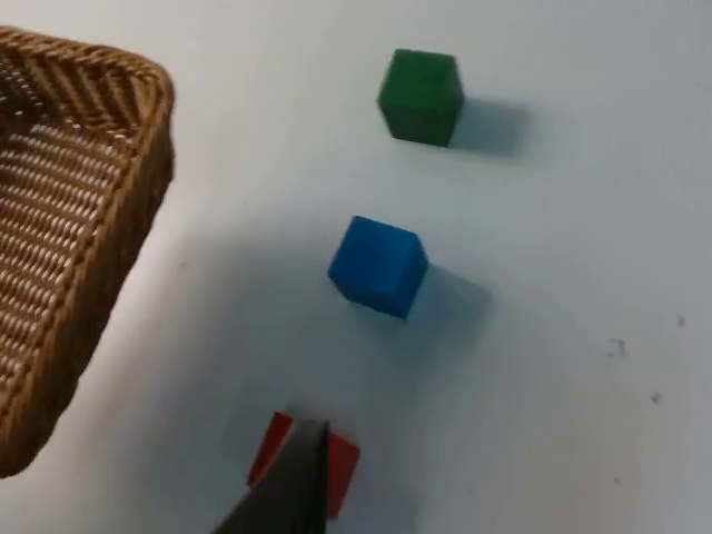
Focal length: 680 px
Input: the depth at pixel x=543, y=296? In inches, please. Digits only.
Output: 19.0
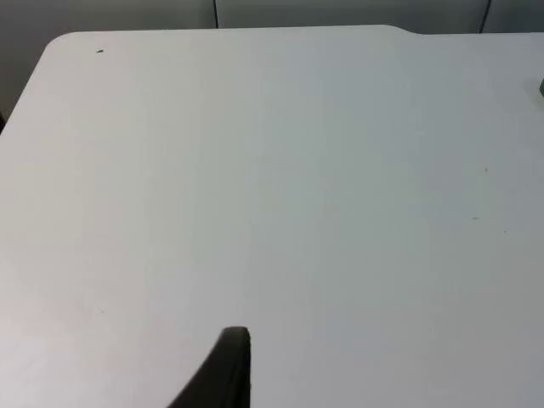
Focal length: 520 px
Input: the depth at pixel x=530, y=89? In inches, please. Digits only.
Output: 25.9
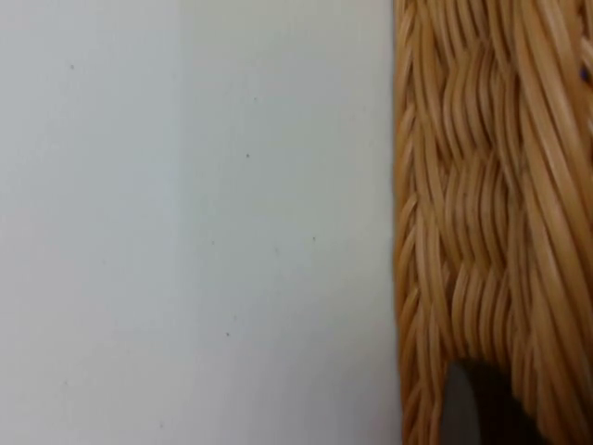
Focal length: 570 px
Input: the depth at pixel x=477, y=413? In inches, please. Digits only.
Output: 3.6
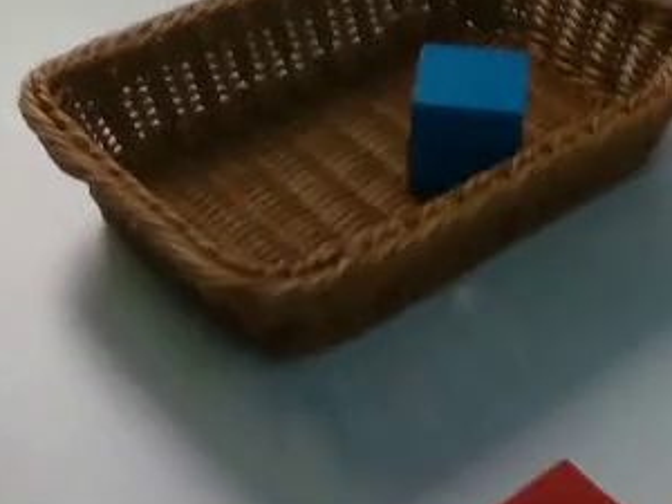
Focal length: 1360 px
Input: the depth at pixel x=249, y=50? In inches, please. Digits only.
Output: 26.9
